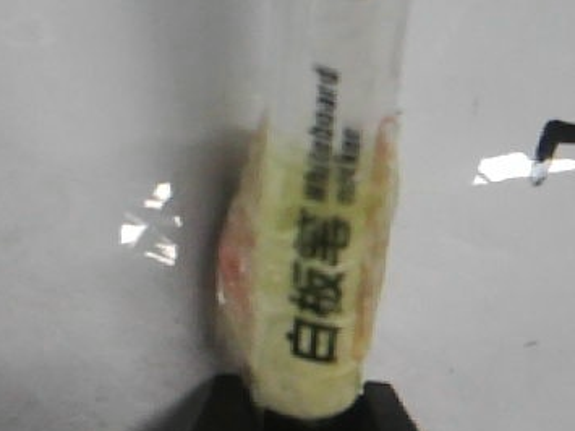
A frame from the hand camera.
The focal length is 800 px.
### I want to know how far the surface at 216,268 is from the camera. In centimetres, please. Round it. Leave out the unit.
12

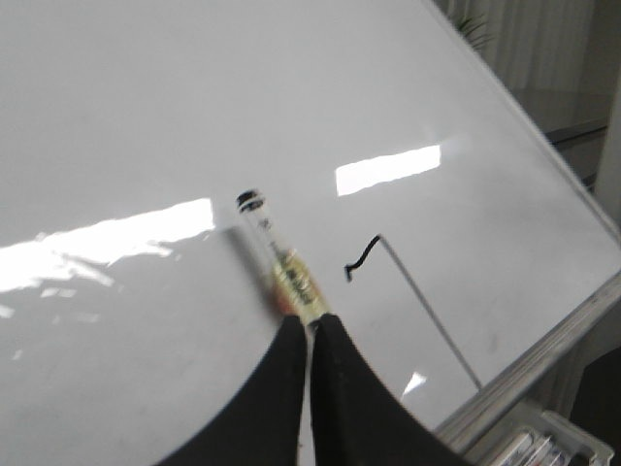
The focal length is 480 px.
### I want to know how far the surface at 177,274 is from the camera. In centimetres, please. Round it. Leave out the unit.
24

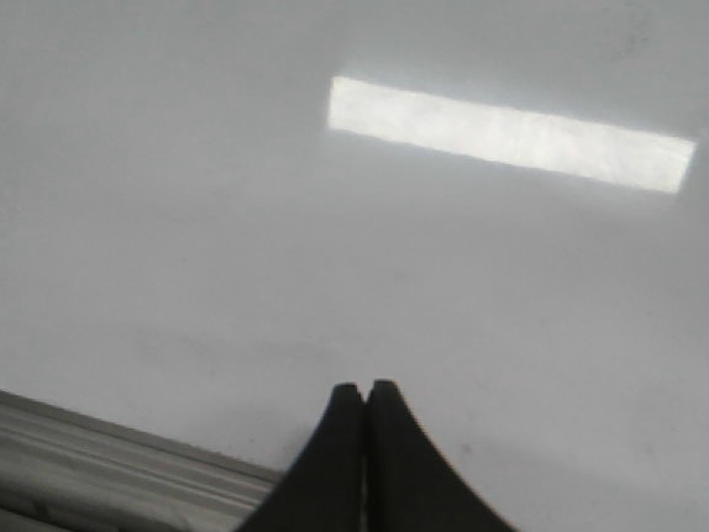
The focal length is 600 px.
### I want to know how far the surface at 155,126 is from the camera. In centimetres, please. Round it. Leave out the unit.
18

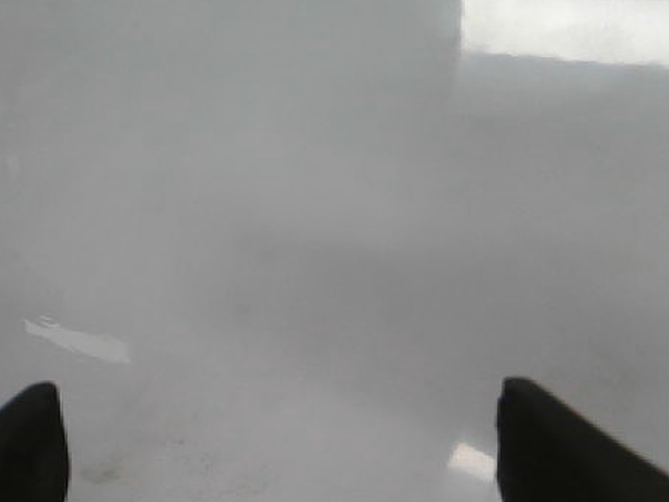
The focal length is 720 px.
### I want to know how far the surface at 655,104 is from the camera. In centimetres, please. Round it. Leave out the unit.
26

